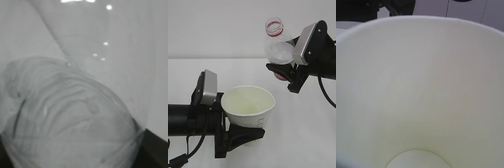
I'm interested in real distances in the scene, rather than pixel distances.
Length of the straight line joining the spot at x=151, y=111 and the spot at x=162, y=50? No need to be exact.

It comes to 13 cm.

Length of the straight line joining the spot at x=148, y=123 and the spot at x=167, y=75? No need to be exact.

It comes to 12 cm.

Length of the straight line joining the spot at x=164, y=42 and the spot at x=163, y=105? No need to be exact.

It comes to 13 cm.

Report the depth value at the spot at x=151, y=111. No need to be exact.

Its depth is about 39 cm.

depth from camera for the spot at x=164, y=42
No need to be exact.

It's roughly 36 cm from the lens.

